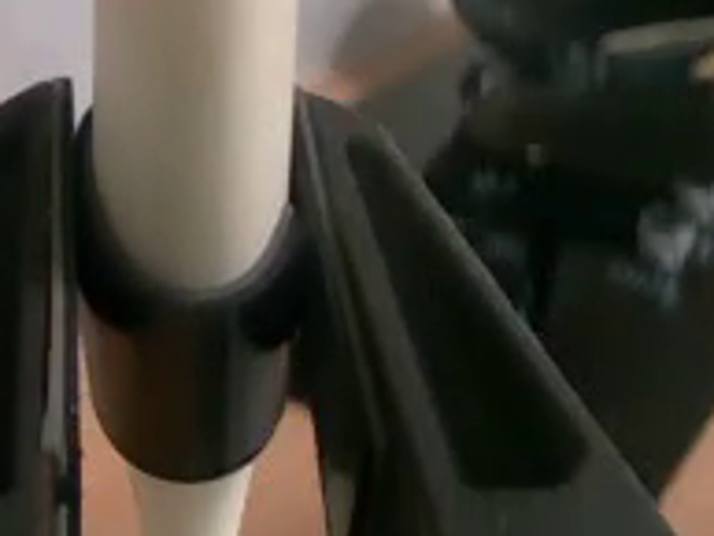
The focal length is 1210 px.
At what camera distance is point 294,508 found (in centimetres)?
67.9

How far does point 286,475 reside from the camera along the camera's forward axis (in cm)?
70.6

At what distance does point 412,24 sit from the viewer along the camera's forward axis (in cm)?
119.2

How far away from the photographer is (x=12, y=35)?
88.5 centimetres
